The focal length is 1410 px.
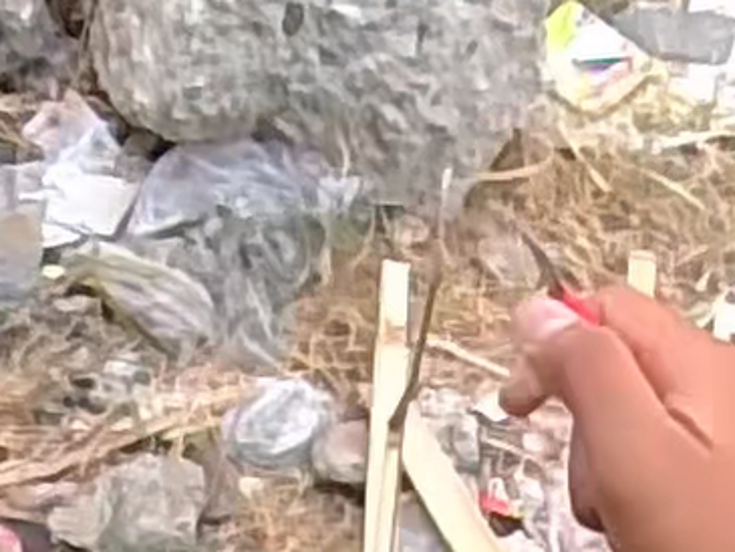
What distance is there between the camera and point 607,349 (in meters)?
0.365

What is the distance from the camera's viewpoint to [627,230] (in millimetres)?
1091

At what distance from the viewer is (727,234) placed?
1.093m

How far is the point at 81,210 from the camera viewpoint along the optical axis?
3.558 feet

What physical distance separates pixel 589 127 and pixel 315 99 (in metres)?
0.248

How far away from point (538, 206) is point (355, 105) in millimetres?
177

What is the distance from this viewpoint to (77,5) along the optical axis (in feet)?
3.935

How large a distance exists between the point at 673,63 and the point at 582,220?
198mm

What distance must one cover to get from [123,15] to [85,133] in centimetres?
9.9

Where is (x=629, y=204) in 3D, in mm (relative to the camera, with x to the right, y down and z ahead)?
(203, -55, 1106)

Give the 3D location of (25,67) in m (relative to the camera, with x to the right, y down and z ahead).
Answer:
(-0.280, -0.170, 1.160)

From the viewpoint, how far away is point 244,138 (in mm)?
1081

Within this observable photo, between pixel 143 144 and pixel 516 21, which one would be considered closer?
pixel 516 21

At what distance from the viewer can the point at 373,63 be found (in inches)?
39.83

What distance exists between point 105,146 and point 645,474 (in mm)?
849

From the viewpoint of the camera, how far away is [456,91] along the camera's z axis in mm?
1035

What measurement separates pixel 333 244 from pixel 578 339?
0.677m

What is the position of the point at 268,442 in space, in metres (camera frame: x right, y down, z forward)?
(-0.067, 0.113, 0.953)

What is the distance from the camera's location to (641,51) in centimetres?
119.9
